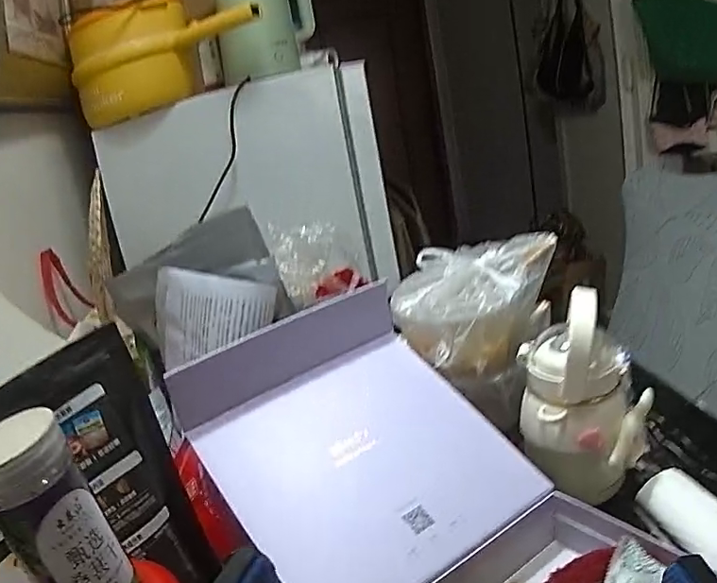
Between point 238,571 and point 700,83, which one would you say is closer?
point 238,571

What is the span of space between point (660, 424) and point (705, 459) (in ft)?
0.253

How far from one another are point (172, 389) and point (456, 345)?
10.19 inches

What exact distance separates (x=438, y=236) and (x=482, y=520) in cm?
378.7

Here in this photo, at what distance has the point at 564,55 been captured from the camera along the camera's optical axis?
2084mm

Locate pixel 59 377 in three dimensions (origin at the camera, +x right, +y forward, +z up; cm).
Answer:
(-20.7, 35.8, -4.8)

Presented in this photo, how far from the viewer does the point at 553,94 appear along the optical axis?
85.47 inches

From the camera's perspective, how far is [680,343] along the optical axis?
0.863 m

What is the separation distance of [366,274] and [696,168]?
4.888ft

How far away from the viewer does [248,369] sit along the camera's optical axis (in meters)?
0.486

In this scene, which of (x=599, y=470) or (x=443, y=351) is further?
(x=443, y=351)

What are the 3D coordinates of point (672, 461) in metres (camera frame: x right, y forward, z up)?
(0.314, 0.504, -0.165)

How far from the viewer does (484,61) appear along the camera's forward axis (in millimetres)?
3300

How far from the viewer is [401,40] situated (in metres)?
3.714

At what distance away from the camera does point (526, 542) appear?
419mm

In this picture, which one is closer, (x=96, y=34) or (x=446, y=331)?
(x=446, y=331)

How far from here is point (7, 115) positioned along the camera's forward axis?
0.746 m

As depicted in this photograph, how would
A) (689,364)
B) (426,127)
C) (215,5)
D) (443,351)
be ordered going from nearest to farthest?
(443,351), (689,364), (215,5), (426,127)

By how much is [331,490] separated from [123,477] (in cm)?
15.9

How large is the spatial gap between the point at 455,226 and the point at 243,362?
377.1 centimetres

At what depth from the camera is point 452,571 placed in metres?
0.376

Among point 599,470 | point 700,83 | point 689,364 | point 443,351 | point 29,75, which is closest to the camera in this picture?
point 599,470

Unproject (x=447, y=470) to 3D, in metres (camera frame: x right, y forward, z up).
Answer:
(0.069, 0.442, -0.141)
